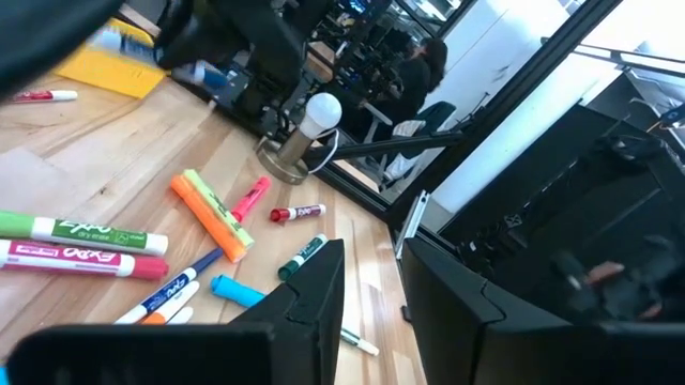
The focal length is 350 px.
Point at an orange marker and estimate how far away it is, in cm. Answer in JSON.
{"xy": [229, 244], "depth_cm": 36.5}
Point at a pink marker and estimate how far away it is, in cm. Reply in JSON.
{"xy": [25, 256], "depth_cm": 22.9}
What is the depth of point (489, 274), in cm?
80.0
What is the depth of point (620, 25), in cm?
319.5
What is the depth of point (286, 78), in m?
0.27
